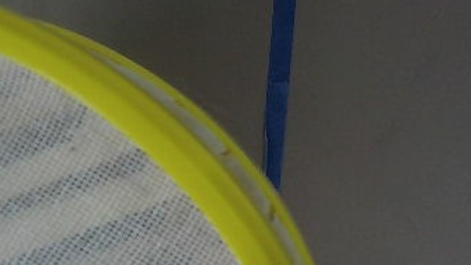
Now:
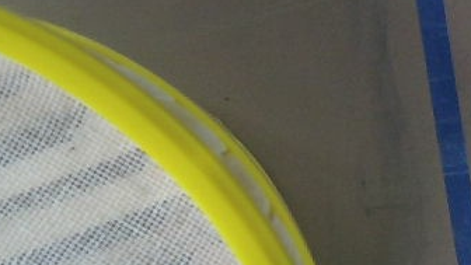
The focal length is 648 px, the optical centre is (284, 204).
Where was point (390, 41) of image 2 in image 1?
out of view
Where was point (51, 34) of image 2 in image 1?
moved
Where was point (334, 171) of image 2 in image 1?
out of view
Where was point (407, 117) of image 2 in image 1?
out of view
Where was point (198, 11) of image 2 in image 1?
out of view
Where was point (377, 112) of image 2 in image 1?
out of view
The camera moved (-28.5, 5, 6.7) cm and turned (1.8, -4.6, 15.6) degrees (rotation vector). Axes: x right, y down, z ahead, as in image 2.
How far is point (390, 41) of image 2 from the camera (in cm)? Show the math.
In image 1: out of view, so can't triangulate
Depth by eye ~ 24.5 cm
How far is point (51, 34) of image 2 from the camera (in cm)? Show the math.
In image 1: it moved, so can't triangulate
Depth by eye ~ 12.6 cm
